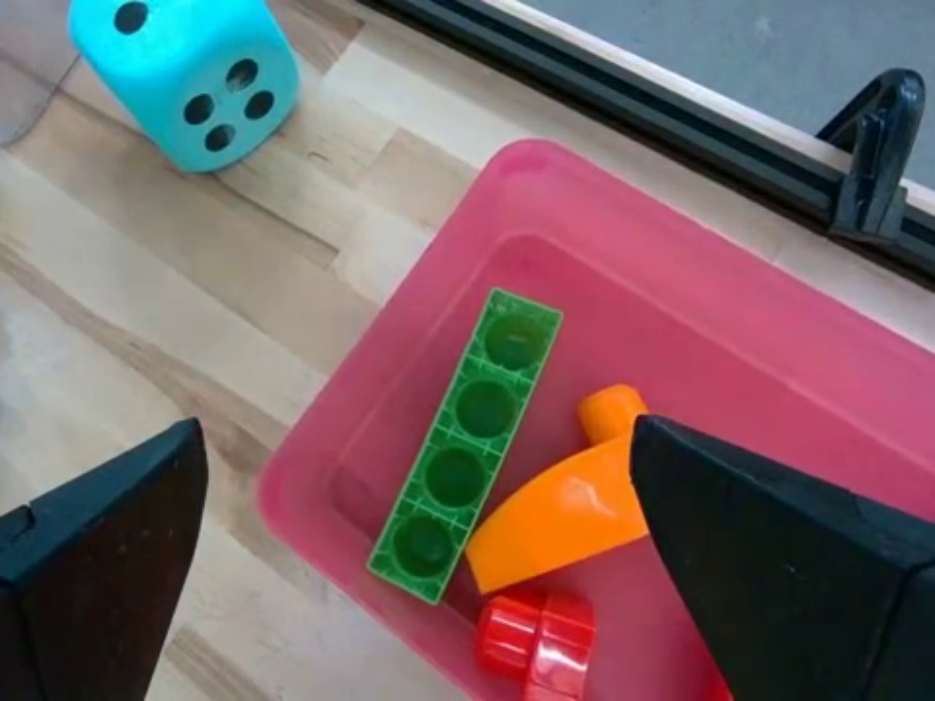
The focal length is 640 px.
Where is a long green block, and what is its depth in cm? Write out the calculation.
Pixel: (431, 522)
Opposite edges: (401, 587), (531, 302)
Size in the image = √((531 - 401)² + (587 - 302)²) = 313 px
Real size ≈ 12.6 cm
Distance = focal length · real size / size in the image = 640 · 12.6 / 313 = 25.8 cm
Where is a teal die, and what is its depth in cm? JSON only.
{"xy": [189, 57], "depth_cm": 27.3}
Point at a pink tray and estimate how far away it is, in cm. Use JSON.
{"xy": [752, 359], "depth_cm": 28.2}
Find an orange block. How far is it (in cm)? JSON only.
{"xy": [569, 516], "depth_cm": 24.5}
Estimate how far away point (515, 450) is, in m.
0.290
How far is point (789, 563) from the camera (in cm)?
7.2
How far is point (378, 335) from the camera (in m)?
0.306
